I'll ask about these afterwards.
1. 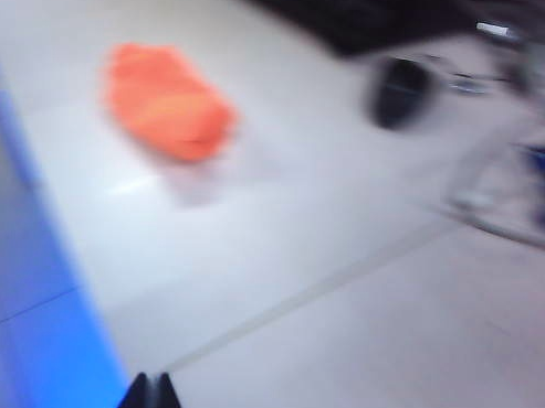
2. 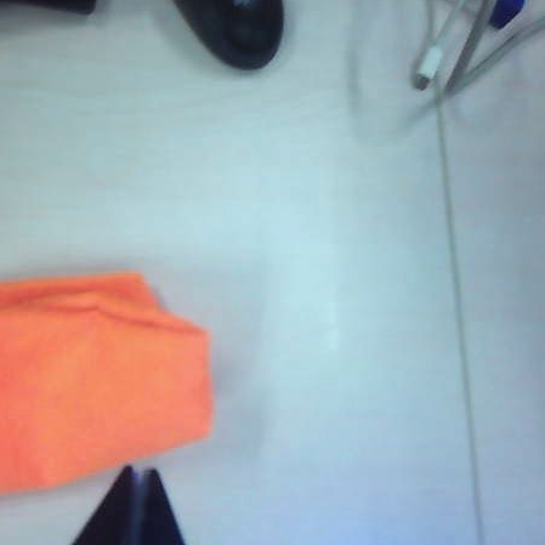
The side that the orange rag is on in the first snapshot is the left.
